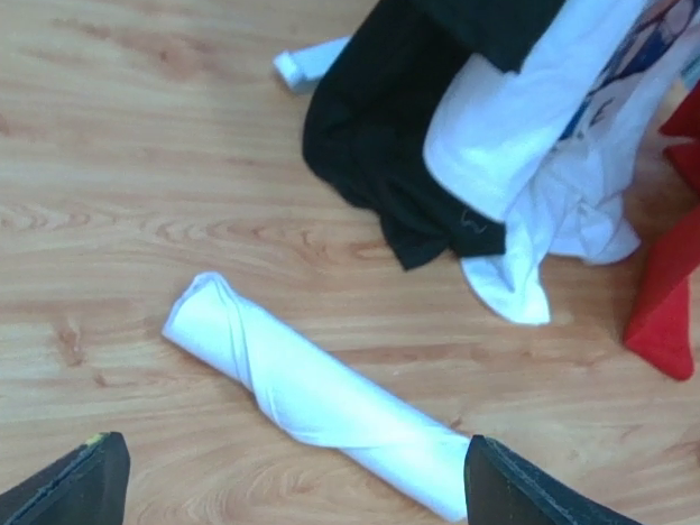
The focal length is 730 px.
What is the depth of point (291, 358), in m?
0.47
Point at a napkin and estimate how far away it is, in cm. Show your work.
Pixel: (313, 393)
Opposite edges: (300, 441), (348, 367)
Span in the image = sqrt((348 - 300)^2 + (441 - 367)^2) = 88 px
Physical span: about 5.8 cm
Distance from the camera = focal length * physical span / span in the image = 730 * 5.8 / 88 = 48.1 cm
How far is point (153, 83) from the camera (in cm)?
59.1
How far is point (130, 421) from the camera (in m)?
0.46
